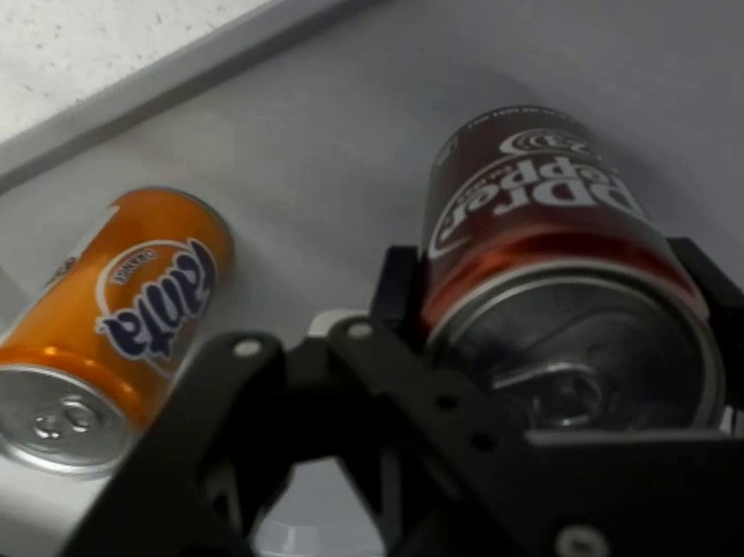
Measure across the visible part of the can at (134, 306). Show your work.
Real size ≈ 11.3 cm
Edges: (13, 458), (211, 210)
Size in the image = √((211 − 13)² + (458 − 210)²) = 317 px
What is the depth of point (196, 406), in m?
0.101
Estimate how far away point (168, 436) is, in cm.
9.5
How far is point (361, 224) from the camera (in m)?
0.298
